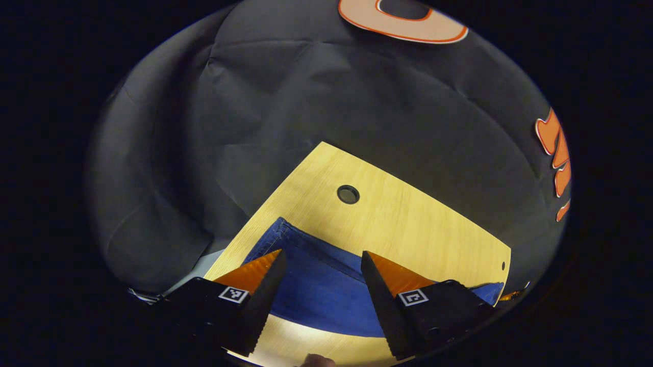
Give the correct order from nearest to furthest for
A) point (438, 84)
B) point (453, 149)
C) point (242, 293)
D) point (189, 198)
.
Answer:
1. point (242, 293)
2. point (438, 84)
3. point (453, 149)
4. point (189, 198)

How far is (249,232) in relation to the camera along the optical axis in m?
0.27

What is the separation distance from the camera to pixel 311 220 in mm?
321

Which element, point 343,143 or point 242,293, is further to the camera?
point 343,143

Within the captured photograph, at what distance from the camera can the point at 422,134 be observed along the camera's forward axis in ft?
1.04

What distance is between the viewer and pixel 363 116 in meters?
0.36

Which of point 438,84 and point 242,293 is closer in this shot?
point 242,293

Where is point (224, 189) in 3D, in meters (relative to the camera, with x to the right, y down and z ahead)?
(-0.444, 0.012, 0.613)

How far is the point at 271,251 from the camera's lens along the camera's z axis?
0.25 metres

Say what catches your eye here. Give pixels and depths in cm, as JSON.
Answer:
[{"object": "blue cloth", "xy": [316, 285], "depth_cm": 23.3}]

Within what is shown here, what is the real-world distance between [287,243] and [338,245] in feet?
0.33

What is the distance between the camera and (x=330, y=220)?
332mm

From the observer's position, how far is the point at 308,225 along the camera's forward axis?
1.023ft

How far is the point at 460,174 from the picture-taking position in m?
0.33

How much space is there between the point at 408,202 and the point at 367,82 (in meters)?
0.37

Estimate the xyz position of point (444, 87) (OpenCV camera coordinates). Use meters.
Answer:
(0.226, -0.217, 0.194)

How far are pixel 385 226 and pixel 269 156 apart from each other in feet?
1.50

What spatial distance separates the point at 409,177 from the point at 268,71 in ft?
1.73
